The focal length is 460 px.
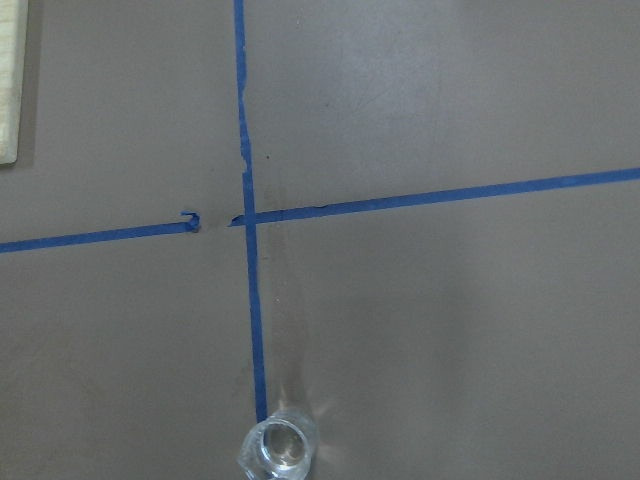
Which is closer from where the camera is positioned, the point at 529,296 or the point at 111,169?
the point at 529,296

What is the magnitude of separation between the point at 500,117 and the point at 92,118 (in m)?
0.394

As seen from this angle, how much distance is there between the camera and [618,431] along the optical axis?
36.1 cm

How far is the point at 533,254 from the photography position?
392 mm

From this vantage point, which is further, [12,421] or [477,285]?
[12,421]

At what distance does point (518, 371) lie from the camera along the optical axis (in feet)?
1.239

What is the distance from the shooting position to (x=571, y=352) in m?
0.375

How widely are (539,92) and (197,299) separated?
14.19 inches

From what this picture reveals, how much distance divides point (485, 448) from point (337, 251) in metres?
0.200

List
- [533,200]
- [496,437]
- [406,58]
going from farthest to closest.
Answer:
[406,58] → [533,200] → [496,437]

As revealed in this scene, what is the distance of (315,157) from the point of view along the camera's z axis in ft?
1.410

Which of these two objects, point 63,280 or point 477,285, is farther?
point 63,280

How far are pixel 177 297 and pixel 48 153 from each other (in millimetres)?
203

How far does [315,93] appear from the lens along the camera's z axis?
1.446 ft

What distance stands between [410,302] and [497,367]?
0.087 metres

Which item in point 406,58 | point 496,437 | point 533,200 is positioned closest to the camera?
point 496,437

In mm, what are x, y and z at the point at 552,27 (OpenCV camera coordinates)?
(212, -194, 423)

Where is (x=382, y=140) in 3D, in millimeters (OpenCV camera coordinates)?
(56, -90, 425)

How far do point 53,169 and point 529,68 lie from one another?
1.527ft

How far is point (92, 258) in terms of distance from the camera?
43.9 centimetres

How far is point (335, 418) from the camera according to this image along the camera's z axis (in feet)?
1.274

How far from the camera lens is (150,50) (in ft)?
1.540

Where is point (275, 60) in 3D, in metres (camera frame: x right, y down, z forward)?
(-0.045, -0.174, 0.451)
